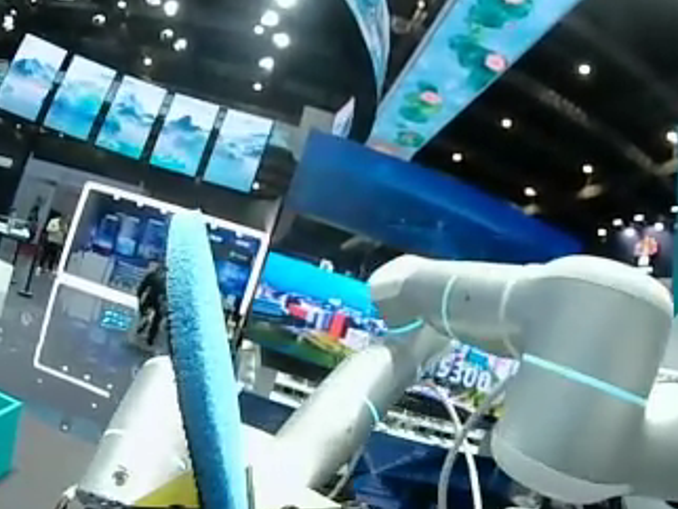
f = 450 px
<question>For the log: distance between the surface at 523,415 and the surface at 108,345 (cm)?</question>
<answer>542</answer>
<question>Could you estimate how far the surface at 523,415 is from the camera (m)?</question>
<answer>0.31</answer>
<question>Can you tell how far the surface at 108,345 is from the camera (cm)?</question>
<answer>478</answer>
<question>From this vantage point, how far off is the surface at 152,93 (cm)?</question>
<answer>604</answer>
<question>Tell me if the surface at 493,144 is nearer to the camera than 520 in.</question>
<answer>Yep</answer>
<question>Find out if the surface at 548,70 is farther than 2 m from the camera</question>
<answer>Yep</answer>
